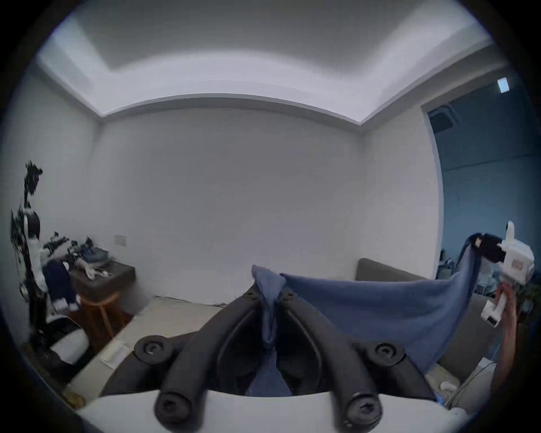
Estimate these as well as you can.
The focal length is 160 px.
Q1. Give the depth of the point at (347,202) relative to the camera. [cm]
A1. 144.6 cm.

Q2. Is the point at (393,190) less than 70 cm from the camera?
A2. No.

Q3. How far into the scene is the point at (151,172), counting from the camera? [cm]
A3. 118.3 cm.

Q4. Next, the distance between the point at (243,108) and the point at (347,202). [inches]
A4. 53.6 in.

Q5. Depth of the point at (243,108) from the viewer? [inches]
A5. 51.2 in.

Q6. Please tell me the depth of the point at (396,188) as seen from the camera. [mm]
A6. 1085 mm.

